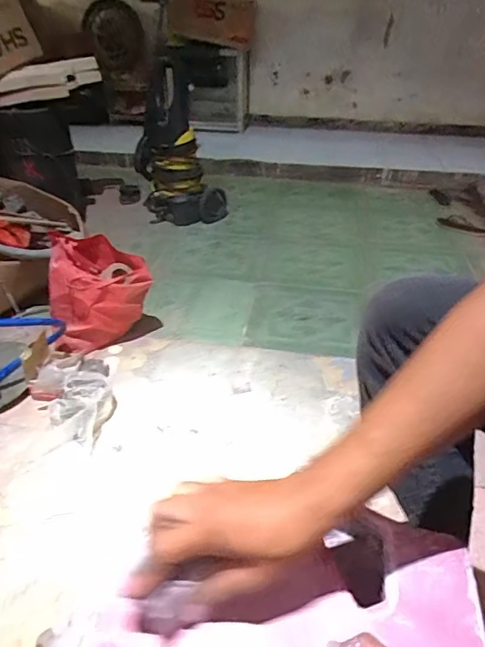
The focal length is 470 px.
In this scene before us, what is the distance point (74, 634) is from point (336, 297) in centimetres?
133.8

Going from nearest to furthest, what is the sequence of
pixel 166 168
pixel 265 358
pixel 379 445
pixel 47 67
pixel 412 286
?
pixel 379 445
pixel 412 286
pixel 265 358
pixel 47 67
pixel 166 168

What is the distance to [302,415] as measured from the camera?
1168 millimetres

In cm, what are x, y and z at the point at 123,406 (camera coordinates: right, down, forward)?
(-29.1, 20.4, 116.0)

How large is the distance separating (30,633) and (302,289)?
135.2cm

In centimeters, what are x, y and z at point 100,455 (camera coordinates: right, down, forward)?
(-31.2, 29.1, 104.3)

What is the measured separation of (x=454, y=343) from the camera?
0.36m

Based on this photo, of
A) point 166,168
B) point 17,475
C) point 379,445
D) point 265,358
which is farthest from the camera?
point 166,168

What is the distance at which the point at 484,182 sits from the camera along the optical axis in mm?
2315

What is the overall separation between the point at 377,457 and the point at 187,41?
96.39 inches

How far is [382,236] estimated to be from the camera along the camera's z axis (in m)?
2.06

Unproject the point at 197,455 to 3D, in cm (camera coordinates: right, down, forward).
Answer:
(-10.1, 29.8, 106.7)

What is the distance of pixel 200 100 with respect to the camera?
2.63 meters

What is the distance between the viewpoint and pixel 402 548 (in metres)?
0.40

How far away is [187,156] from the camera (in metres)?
1.92

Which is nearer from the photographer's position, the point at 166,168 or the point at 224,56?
the point at 166,168

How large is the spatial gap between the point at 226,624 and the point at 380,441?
18.0 cm

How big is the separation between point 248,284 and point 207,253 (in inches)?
10.18

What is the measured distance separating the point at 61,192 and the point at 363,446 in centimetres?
206.4

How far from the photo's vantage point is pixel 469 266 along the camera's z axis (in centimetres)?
186.8

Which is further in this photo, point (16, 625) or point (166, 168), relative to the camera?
point (166, 168)

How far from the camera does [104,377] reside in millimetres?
1219

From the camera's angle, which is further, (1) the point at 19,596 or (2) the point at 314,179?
(2) the point at 314,179
